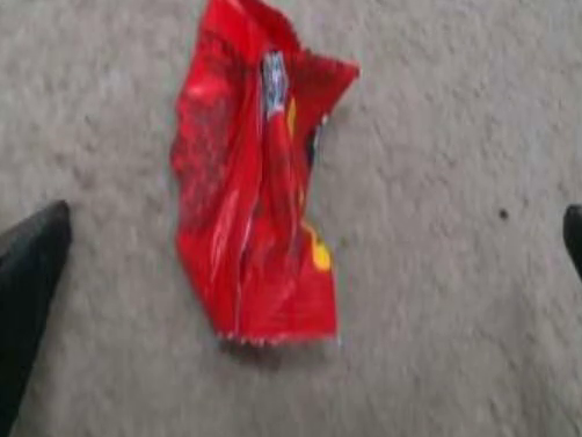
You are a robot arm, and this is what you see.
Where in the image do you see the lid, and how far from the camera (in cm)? This photo doesn't show any lid.
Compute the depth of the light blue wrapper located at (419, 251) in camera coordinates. I'd need a view that shows the light blue wrapper, and this one doesn't.
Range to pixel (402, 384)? I'd say 14 cm.
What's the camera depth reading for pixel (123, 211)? Close to 13 cm.
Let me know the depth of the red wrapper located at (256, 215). Maybe 13 cm.
